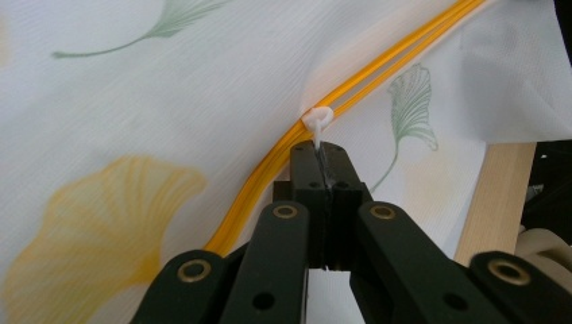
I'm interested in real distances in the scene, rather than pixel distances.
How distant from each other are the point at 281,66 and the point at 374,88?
0.221ft

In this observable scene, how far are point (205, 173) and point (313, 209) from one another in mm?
38

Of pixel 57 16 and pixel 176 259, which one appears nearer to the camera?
pixel 176 259

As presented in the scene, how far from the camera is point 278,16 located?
0.121 m

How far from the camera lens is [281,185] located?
98mm

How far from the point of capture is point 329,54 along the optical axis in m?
0.133

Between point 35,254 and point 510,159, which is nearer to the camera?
point 35,254

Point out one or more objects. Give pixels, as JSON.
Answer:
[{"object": "zipper", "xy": [377, 64]}]

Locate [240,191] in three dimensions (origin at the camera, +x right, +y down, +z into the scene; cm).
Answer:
(-1.6, 1.0, 10.5)

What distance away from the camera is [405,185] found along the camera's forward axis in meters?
0.158

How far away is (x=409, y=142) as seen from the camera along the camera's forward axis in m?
0.164

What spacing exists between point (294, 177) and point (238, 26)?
6.4 cm

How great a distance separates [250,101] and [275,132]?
0.056ft

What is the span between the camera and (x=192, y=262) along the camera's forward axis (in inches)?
2.38

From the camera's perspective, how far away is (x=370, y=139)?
15.3 centimetres

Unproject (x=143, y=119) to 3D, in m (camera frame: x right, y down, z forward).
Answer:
(-0.048, -0.014, 0.097)

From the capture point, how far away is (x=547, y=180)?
3.613 feet

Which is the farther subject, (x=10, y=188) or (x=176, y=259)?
(x=10, y=188)
